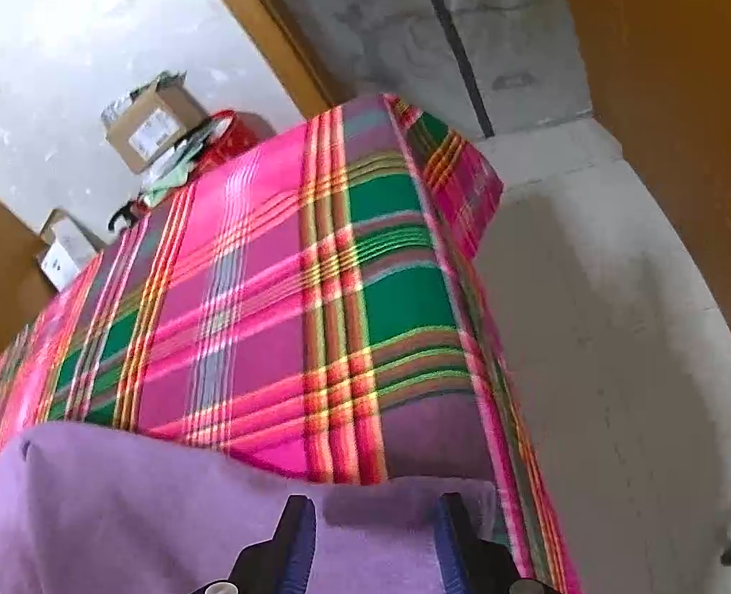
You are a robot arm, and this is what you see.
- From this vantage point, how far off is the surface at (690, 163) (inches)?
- 29.2 in
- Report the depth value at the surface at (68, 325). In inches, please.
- 14.5 in
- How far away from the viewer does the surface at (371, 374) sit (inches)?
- 6.4 in
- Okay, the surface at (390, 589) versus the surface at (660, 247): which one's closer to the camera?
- the surface at (390, 589)
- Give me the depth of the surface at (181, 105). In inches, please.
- 38.0 in
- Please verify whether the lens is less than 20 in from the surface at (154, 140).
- no
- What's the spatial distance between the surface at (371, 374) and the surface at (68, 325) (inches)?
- 14.1 in
